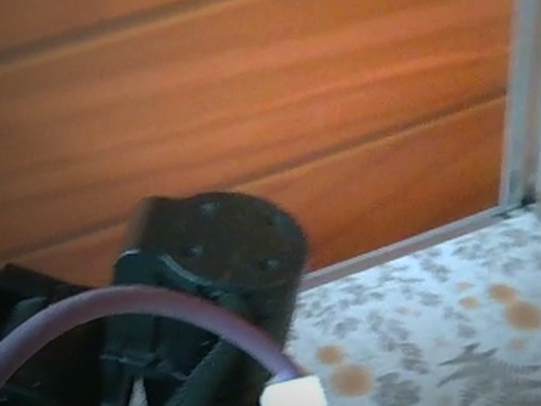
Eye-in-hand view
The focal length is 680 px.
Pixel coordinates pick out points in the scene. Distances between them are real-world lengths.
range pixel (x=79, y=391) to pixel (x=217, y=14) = 49 centimeters
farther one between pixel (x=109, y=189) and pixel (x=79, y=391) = pixel (x=109, y=189)
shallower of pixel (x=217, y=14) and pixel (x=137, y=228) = pixel (x=137, y=228)
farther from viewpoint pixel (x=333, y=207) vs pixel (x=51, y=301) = pixel (x=333, y=207)
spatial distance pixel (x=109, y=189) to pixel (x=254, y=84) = 19 centimeters
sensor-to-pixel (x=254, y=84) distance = 73 centimeters
